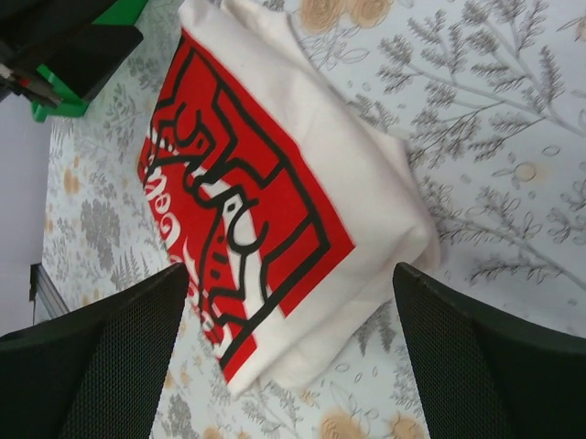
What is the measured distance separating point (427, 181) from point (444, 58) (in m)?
0.068

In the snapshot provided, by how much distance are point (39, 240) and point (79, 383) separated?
33.78 inches

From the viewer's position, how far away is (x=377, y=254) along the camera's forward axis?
18.8 centimetres

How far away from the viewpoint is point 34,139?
690mm

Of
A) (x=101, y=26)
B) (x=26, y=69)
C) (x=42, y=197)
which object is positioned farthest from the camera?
(x=42, y=197)

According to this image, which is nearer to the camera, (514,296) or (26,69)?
(514,296)

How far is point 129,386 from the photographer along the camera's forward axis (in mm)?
95

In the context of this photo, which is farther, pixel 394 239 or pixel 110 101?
pixel 110 101

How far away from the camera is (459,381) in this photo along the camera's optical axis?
0.089 m

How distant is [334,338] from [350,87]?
0.166m

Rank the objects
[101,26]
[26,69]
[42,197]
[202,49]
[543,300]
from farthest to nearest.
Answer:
1. [42,197]
2. [101,26]
3. [202,49]
4. [26,69]
5. [543,300]

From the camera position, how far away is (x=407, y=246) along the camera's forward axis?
0.189 metres

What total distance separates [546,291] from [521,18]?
133 mm

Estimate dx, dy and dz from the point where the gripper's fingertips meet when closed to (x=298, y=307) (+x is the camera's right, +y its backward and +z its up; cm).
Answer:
(0.4, -6.1, -3.0)

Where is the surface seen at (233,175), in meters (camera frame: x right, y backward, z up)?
(-0.044, -0.263, 0.035)

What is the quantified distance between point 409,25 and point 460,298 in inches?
6.93

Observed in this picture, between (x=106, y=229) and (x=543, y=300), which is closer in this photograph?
(x=543, y=300)

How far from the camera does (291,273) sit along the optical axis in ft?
0.701

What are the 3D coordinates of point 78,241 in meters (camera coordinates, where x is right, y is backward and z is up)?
(-0.361, -0.598, -0.031)

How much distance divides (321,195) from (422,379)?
11.9cm

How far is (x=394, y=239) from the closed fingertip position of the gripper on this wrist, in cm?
6.5

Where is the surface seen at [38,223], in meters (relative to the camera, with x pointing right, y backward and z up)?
(-0.539, -0.754, 0.000)

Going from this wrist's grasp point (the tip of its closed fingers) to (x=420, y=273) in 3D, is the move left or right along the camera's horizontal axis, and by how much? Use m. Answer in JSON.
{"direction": "right", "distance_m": 0.046}

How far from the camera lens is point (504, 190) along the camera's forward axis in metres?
0.181

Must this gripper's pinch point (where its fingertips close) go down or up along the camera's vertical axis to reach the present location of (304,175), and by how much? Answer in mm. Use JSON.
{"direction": "up", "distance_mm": 49}

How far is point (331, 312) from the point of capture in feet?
0.684

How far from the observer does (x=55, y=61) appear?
0.978 feet
